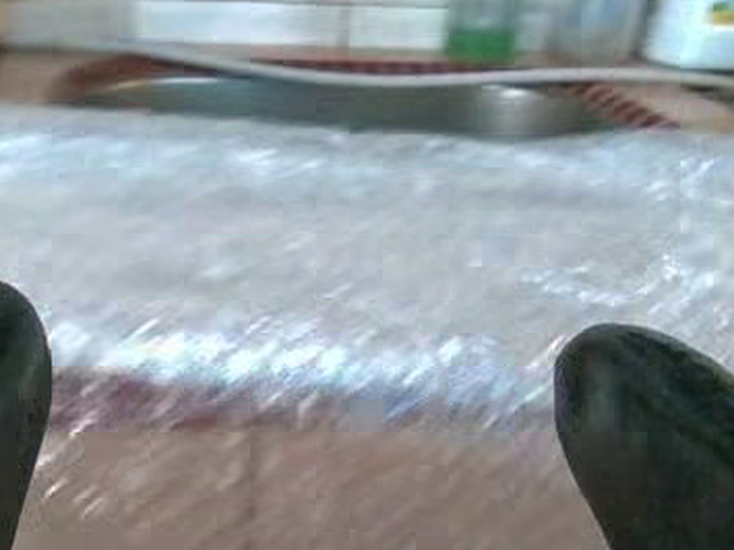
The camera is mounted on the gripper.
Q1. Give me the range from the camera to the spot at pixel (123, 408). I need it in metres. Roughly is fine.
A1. about 0.22 metres

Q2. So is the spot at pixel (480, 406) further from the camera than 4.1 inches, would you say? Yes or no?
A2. yes

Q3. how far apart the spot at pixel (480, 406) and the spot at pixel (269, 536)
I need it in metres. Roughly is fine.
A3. about 0.07 metres

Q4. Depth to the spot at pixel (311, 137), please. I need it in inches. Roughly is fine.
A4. about 14 inches

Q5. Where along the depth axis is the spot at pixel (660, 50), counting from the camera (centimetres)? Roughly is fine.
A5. about 77 centimetres

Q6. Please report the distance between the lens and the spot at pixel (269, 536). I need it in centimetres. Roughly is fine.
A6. about 24 centimetres

